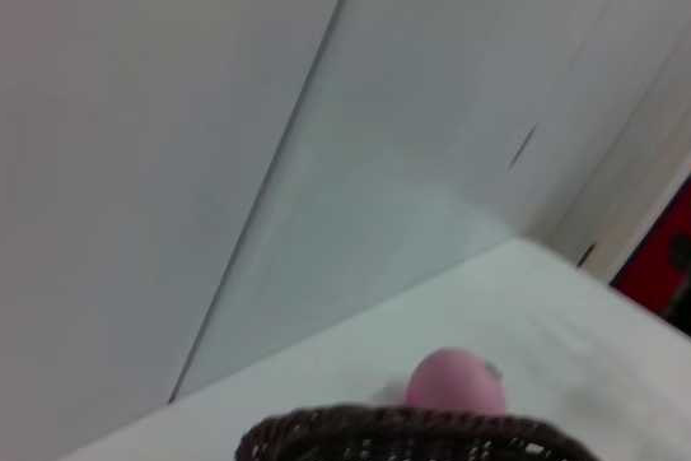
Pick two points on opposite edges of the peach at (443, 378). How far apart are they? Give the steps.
True size ≈ 5.7 cm
Endpoints: (412, 376), (502, 384)
Apparent size = √((502 - 412)² + (384 - 376)²) = 90 px
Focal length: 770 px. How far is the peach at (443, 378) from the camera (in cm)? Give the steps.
Depth = focal length × true size / apparent size = 770 × 5.7 / 90 = 48.8 cm
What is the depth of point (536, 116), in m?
0.659
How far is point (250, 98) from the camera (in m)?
0.330
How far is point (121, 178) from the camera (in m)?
0.300
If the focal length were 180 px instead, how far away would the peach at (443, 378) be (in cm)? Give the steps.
Depth = focal length × true size / apparent size = 180 × 5.7 / 90 = 11.4 cm
